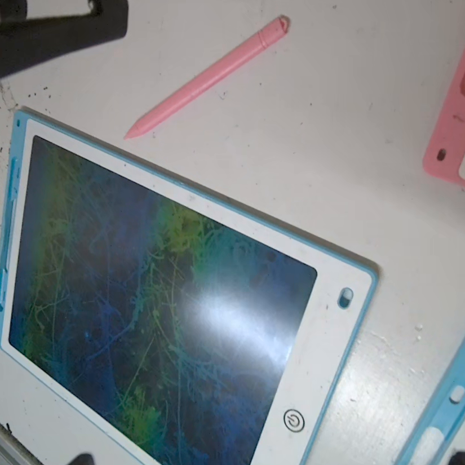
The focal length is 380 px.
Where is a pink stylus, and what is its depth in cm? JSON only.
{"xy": [275, 31], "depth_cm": 19.6}
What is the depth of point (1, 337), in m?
0.330
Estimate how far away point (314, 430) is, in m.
0.215
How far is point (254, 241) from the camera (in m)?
0.215
